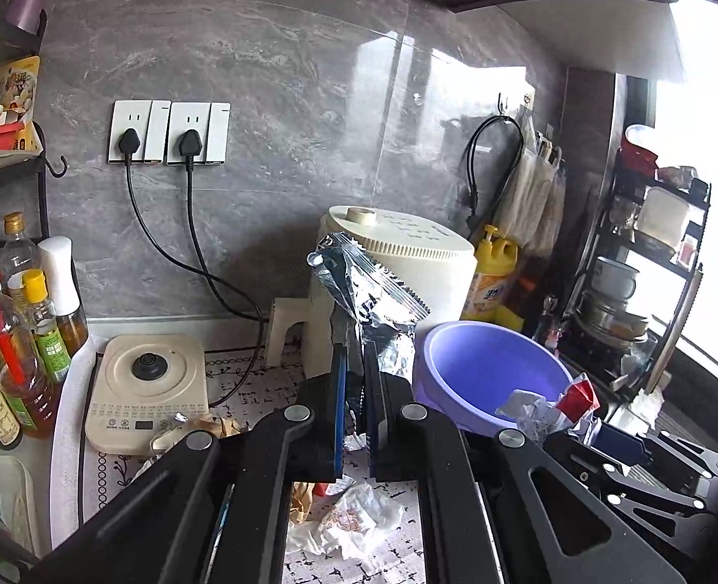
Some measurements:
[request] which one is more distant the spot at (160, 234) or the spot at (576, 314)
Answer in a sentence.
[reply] The spot at (576, 314), it's more distant.
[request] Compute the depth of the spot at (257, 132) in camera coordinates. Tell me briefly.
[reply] Roughly 0.402 m.
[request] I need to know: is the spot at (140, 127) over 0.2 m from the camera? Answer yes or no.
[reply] yes
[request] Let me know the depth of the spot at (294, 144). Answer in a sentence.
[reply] The camera is 0.437 m from the spot at (294, 144).
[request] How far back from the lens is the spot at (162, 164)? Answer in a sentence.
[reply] The depth is 0.354 m.
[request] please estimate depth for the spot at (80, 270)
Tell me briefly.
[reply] About 0.350 m.
